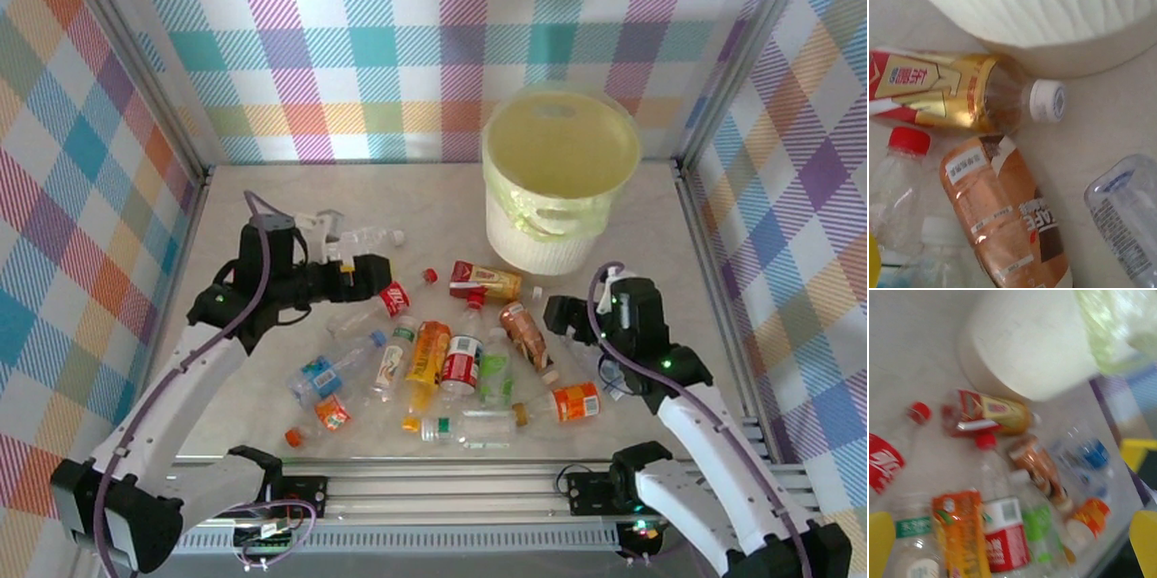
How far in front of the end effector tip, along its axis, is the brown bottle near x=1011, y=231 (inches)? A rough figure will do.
3 in
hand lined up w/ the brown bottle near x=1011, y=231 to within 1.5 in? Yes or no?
no
